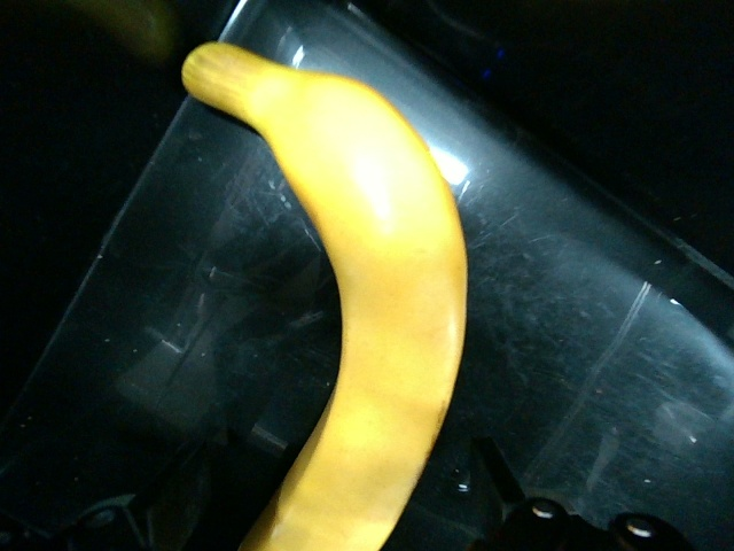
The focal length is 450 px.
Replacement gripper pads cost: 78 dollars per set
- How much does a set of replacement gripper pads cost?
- 78 dollars per set
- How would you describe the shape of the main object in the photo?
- It is long and curved, with a narrower end at the top.
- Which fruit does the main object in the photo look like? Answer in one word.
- Banana
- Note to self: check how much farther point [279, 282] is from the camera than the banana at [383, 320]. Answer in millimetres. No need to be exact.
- 37 mm
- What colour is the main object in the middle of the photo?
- The main object is yellow.
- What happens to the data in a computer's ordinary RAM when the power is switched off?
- The data in ordinary RAM is lost when the power goes off.
